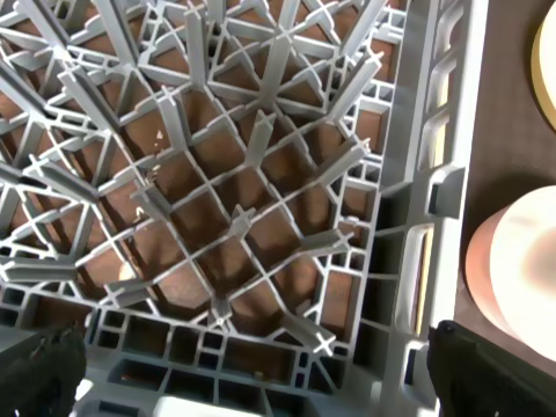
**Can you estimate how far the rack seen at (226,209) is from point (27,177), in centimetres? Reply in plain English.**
Somewhere around 14.3 centimeters.

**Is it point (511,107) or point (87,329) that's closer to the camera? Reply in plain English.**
Closer: point (87,329)

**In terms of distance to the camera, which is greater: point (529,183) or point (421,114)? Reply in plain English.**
Point (529,183), by depth.

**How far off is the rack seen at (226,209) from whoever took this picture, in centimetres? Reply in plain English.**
27.6 centimeters, roughly.

